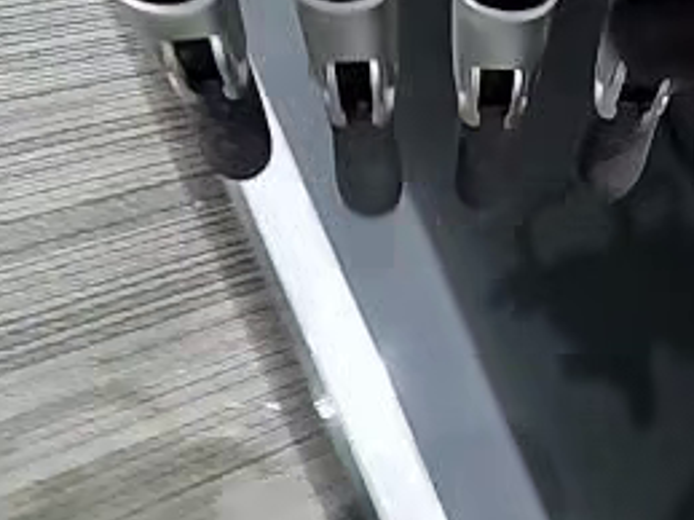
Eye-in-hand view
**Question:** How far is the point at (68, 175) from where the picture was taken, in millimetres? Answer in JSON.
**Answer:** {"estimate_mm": 571}

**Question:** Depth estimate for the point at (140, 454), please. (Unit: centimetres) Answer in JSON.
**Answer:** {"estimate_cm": 53.6}

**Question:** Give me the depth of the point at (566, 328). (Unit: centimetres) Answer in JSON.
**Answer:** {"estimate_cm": 47.6}

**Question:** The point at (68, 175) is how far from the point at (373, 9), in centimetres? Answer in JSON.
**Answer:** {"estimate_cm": 45.7}

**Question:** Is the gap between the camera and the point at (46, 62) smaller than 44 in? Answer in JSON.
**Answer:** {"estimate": true}

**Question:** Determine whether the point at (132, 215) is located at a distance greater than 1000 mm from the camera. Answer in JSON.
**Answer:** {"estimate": false}

